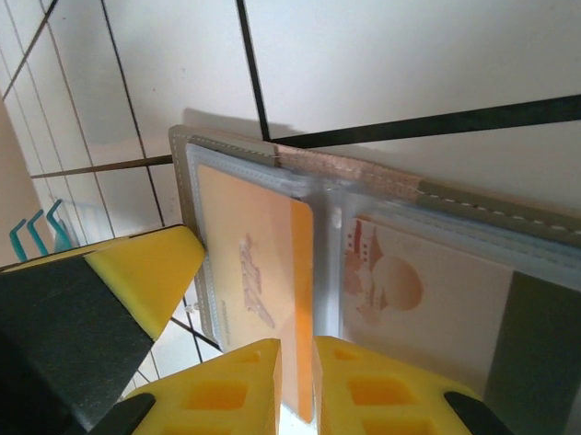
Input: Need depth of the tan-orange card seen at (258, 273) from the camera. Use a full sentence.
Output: In this image, the depth of the tan-orange card seen at (258, 273) is roughly 12.2 cm.
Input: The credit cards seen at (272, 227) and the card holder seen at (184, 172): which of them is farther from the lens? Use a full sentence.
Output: Between the credit cards seen at (272, 227) and the card holder seen at (184, 172), the object deeper in the scene is the card holder.
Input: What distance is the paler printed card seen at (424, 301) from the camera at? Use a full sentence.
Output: The paler printed card seen at (424, 301) has a depth from the camera of 8.4 cm.
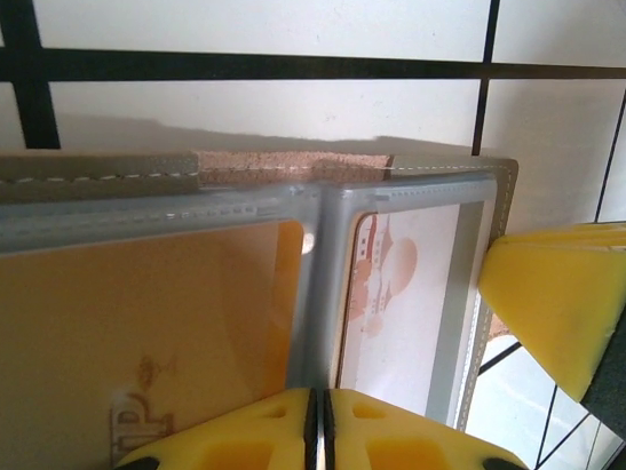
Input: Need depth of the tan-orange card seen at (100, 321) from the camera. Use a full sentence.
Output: In this image, the depth of the tan-orange card seen at (100, 321) is roughly 5.8 cm.
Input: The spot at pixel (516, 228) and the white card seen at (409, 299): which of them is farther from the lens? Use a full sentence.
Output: Between the spot at pixel (516, 228) and the white card seen at (409, 299), the object deeper in the scene is the spot at pixel (516, 228).
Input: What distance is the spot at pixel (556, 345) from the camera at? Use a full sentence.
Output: The spot at pixel (556, 345) has a depth from the camera of 10.5 cm.
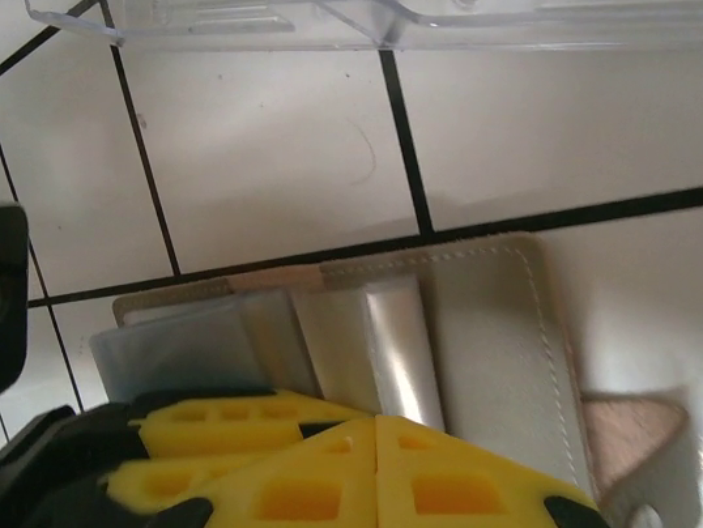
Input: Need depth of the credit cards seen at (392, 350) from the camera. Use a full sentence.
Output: In this image, the depth of the credit cards seen at (392, 350) is roughly 12.7 cm.
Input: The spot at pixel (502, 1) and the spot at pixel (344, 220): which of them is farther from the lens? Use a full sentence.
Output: Between the spot at pixel (502, 1) and the spot at pixel (344, 220), the object deeper in the scene is the spot at pixel (344, 220).
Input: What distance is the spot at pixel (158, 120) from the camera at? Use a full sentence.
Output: The spot at pixel (158, 120) has a depth from the camera of 17.0 cm.
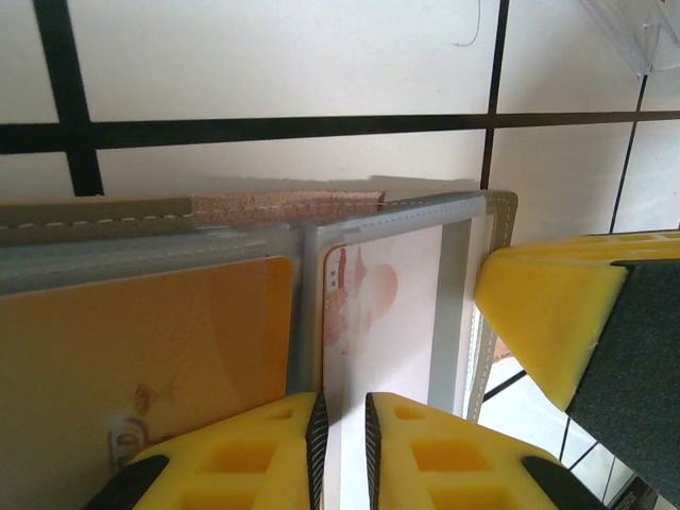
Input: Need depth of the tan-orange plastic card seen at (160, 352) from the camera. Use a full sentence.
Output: In this image, the depth of the tan-orange plastic card seen at (160, 352) is roughly 6.3 cm.
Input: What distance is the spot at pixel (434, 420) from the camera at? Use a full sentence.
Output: The spot at pixel (434, 420) has a depth from the camera of 7.5 cm.
